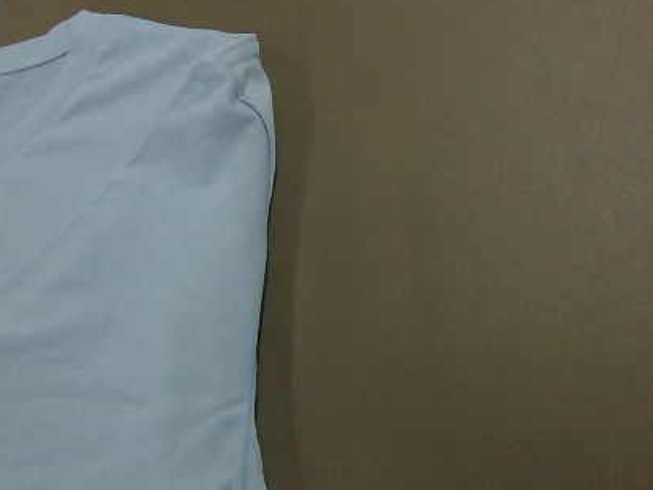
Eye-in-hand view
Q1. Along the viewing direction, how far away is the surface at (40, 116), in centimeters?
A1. 42.5 centimeters from the camera.

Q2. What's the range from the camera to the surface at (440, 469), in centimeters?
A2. 28.5 centimeters from the camera.

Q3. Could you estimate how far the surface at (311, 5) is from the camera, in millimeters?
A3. I'd say 406 millimeters.

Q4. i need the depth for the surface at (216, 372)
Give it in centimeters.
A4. Depth: 32.6 centimeters.

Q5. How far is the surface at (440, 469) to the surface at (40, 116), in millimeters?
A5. Somewhere around 295 millimeters.

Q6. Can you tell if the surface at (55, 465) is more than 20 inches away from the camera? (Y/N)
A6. N.

